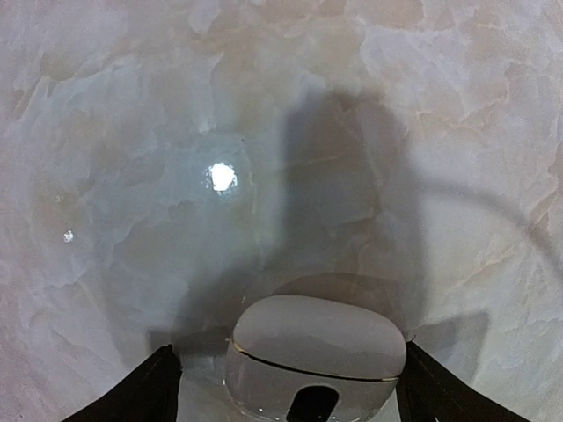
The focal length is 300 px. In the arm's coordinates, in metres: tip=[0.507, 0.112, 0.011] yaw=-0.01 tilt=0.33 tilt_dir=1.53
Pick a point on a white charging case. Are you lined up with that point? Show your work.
White charging case: pixel (310, 360)
Going straight down, the gripper lands at: (286, 364)
Error right in the image ≈ 0.006 m
Error up in the image ≈ 0.016 m
Image right, in the arm's axes = (cos(yaw), sin(yaw)) = (cos(-0.01), sin(-0.01)) = (1.000, -0.010)
Image up, in the arm's axes = (-sin(yaw), cos(yaw)) = (0.010, 1.000)
Move = error right * image right + error up * image up = 0.006 * (1.000, -0.010) + 0.016 * (0.010, 1.000) = (0.006, 0.016) m
Target = tip + move = (0.507, 0.112) + (0.006, 0.016) = (0.513, 0.128) m
Length of the move = sqrt(0.006^2 + 0.016^2) = 0.017 m
Lined up (within 0.02 m)? 0.017 < 0.02, so yes
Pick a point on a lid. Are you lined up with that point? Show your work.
Lid: pixel (302, 333)
Going straight down, the gripper lands at: (286, 364)
Error right in the image ≈ 0.004 m
Error up in the image ≈ 0.022 m
Image right, in the arm's axes = (cos(yaw), sin(yaw)) = (cos(-0.01), sin(-0.01)) = (1.000, -0.010)
Image up, in the arm's axes = (-sin(yaw), cos(yaw)) = (0.010, 1.000)
Move = error right * image right + error up * image up = 0.004 * (1.000, -0.010) + 0.022 * (0.010, 1.000) = (0.004, 0.022) m
Target = tip + move = (0.507, 0.112) + (0.004, 0.022) = (0.511, 0.134) m
Length of the move = sqrt(0.004^2 + 0.022^2) = 0.022 m
Lined up (within 0.02 m)? 0.022 >= 0.02, so no
